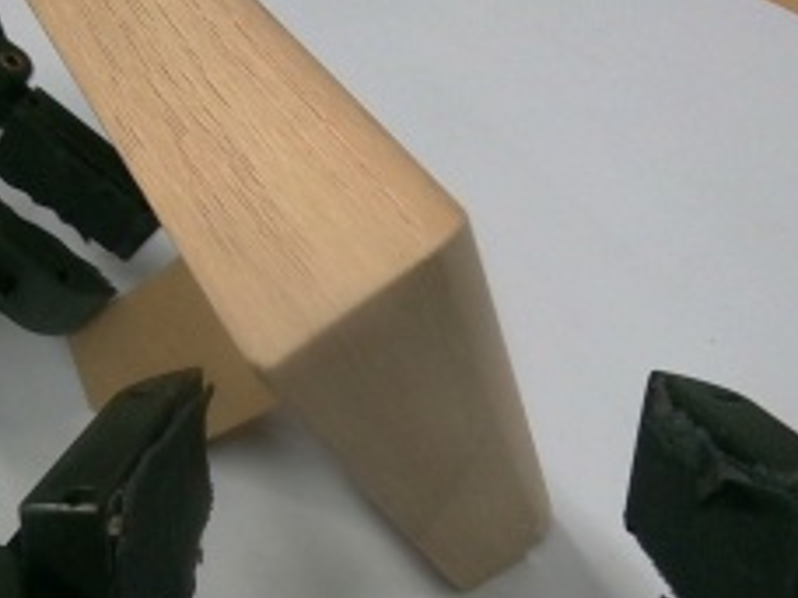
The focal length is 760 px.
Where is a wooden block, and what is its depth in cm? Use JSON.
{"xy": [316, 229], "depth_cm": 8.5}
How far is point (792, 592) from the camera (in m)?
0.071
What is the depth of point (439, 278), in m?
0.084
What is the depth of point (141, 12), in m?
0.110
